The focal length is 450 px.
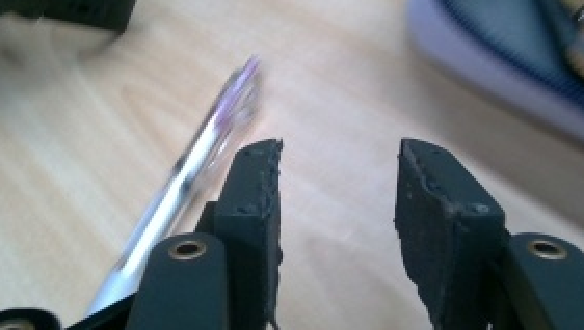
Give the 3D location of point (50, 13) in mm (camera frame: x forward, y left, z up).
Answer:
(186, 100, 63)

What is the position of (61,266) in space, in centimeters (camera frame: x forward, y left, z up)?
(15.7, 7.9, -3.5)

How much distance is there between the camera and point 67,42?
21.8 cm

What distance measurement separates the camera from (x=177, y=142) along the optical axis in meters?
0.176

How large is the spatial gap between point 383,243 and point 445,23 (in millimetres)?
74

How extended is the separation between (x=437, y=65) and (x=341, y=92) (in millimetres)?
39

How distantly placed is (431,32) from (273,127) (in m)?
0.067

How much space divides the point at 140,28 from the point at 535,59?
0.171 metres

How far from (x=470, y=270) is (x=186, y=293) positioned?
0.047 m

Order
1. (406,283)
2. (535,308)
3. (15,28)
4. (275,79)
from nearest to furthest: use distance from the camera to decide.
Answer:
(535,308) → (406,283) → (275,79) → (15,28)

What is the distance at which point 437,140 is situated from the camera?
15.9 centimetres

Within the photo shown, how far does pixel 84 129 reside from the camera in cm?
18.7

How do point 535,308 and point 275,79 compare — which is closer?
point 535,308

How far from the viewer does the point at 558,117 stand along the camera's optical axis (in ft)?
0.463

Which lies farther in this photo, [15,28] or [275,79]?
[15,28]

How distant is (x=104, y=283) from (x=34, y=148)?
0.249ft

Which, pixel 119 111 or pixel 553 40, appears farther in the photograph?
pixel 119 111

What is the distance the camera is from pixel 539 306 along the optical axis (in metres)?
0.060

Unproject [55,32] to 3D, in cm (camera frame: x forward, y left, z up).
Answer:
(22.4, 11.8, 6.6)

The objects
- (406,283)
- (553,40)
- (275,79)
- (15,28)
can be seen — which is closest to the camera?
(406,283)

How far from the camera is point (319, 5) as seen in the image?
203 mm

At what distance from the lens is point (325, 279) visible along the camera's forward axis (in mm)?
140

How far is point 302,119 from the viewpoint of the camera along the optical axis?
17.2cm
